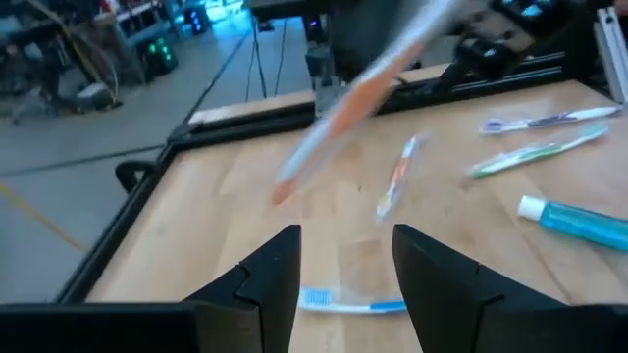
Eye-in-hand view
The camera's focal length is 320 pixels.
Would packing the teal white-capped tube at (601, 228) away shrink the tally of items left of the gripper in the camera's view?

No

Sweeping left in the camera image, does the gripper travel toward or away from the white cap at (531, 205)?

Away from

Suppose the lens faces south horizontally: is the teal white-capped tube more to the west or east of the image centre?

West

